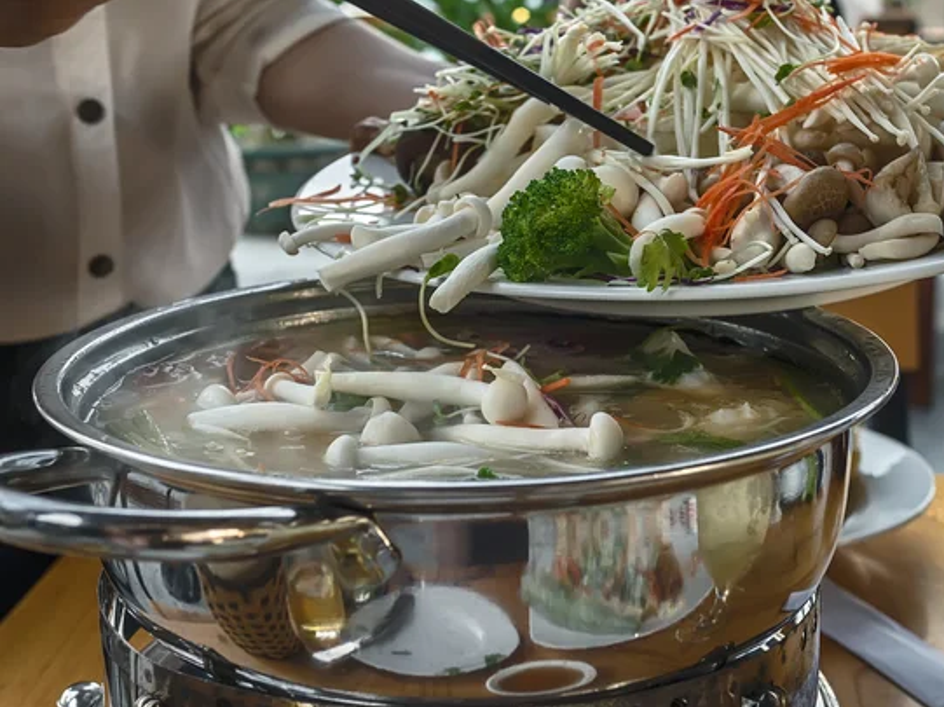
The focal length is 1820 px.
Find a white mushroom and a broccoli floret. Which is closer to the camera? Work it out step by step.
White mushroom: pixel (545, 439), depth ≈ 62.9 cm
Broccoli floret: pixel (562, 229), depth ≈ 71.1 cm
Depths: 62.9 < 71.1
Closer: white mushroom
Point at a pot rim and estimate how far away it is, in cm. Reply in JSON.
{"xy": [452, 489], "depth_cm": 52.6}
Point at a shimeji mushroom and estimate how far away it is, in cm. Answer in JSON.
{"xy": [437, 390], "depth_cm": 67.2}
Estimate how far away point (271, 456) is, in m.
0.640
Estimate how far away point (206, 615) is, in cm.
56.4
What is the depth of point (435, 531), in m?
0.536
